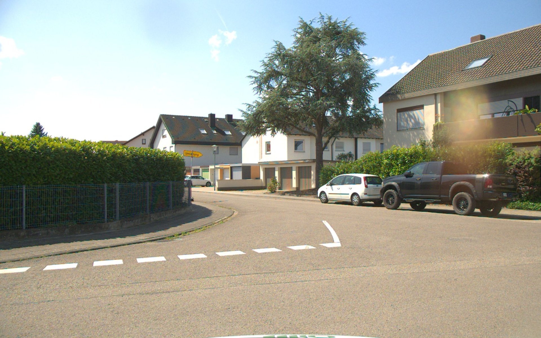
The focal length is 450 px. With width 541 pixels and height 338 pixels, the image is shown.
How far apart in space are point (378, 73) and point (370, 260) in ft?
96.9

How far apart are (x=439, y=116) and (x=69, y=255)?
998 inches

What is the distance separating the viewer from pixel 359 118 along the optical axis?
37.3 m

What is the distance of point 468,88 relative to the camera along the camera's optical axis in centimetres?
2939

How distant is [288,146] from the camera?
53.7 meters

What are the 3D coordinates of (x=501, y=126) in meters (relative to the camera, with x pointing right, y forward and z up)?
(12.78, 25.60, 2.11)

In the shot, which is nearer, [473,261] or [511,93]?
[473,261]

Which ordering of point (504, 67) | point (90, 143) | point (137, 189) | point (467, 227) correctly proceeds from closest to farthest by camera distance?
point (467, 227)
point (90, 143)
point (137, 189)
point (504, 67)

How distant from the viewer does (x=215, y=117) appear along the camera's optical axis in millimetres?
77912

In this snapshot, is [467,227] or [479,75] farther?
[479,75]

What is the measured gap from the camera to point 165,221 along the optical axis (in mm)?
15577

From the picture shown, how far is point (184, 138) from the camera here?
6934 cm

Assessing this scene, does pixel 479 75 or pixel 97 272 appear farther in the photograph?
pixel 479 75

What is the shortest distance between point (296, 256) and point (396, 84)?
2929 centimetres

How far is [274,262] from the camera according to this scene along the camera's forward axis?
25.3 feet

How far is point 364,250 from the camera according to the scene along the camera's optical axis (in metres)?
8.89

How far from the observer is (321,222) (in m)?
14.3

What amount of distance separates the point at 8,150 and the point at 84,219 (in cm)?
261

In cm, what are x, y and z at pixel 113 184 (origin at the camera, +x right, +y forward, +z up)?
(-483, 1357, -51)

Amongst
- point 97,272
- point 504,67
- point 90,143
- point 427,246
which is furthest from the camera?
point 504,67

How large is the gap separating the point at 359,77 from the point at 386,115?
3.71m

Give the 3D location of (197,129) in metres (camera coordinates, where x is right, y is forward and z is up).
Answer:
(-12.45, 72.81, 5.59)

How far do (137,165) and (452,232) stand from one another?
32.3 ft
